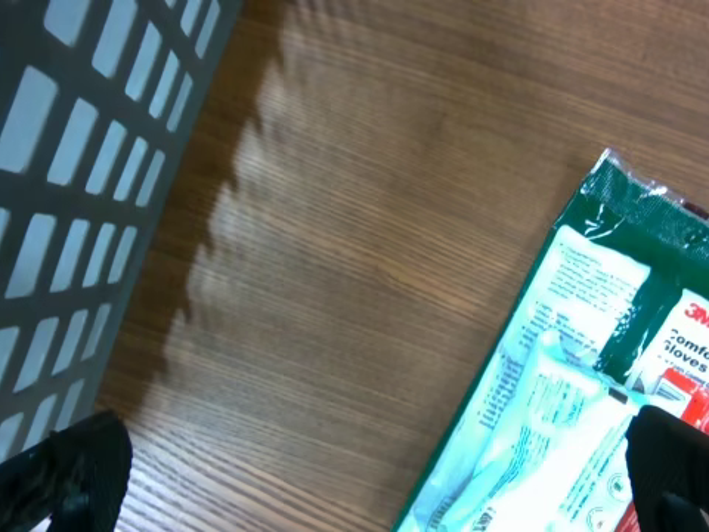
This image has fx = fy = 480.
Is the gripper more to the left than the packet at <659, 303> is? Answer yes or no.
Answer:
yes
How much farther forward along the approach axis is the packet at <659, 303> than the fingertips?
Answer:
About 5.8 in along the axis.
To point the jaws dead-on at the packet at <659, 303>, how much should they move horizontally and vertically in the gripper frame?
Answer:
It's 5.8 in to the right and 2.2 in down in the gripper's frame.
